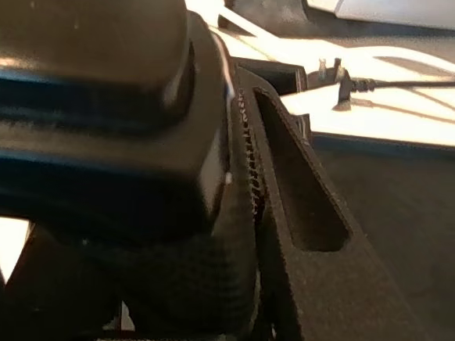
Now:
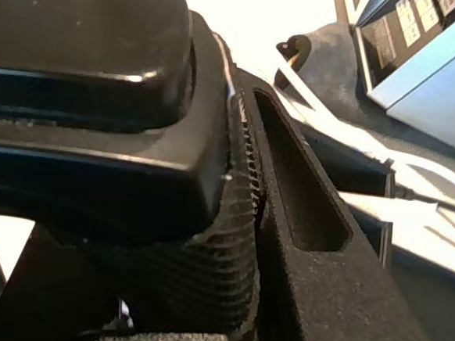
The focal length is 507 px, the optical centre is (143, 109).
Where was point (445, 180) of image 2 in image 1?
[413, 61]
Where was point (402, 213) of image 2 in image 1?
[317, 102]
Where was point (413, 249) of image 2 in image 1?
[383, 136]
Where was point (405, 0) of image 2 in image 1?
out of view
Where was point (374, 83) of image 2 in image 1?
out of view
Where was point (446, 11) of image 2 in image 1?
out of view
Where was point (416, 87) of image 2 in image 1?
out of view
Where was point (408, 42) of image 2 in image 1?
out of view
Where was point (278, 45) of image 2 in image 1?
out of view
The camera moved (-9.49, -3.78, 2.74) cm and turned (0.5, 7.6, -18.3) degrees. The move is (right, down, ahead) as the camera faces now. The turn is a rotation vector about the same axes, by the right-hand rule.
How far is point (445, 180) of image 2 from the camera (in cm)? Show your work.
Same point in image 1: (413, 61)
Lens distortion: small
Corrected for the turn = (413, 61) rotated by (-0.5, -7.6, 18.3) degrees = (333, 140)
Disparity in x = 333 - 445 = -112 px
Pixels from centre = 333 - 143 = 190 px
Depth = (focal length * move right - pixels from centre * move ahead) / disparity = (507 * (-9.49) - 190 * 2.74) / (-112) = (-4811.43 - 520.6) / (-112) = -5332.03 / (-112) = 47.6 cm
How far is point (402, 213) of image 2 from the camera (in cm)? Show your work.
Same point in image 1: (317, 102)
Lens distortion: small
Corrected for the turn = (317, 102) rotated by (-0.5, -7.6, 18.3) degrees = (239, 149)
Disparity in x = 239 - 402 = -163 px
Pixels from centre = 239 - 143 = 96 px
Depth = (focal length * move right - pixels from centre * move ahead) / disparity = (507 * (-9.49) - 96 * 2.74) / (-163) = (-4811.43 - 263.04) / (-163) = -5074.47 / (-163) = 31.1 cm
